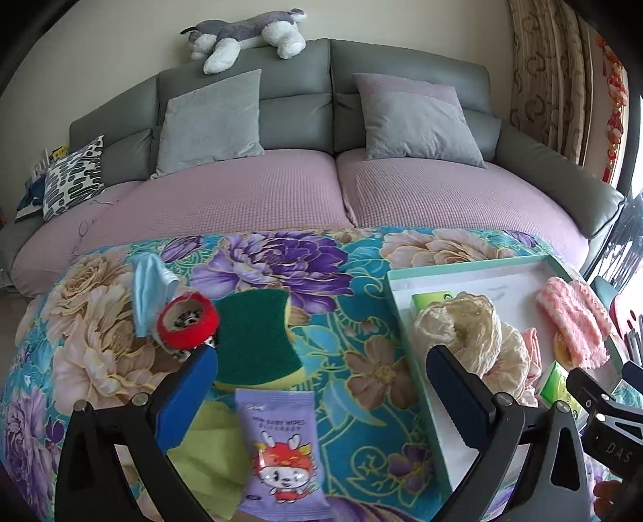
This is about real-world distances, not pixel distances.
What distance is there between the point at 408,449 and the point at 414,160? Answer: roughly 68.6 cm
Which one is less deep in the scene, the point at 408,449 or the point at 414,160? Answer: the point at 408,449
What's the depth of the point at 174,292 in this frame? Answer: roughly 21.0 cm
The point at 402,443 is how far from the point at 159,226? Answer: roughly 51.4 cm
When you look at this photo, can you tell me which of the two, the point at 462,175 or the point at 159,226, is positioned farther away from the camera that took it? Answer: the point at 462,175
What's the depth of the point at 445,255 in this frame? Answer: roughly 31.1 cm
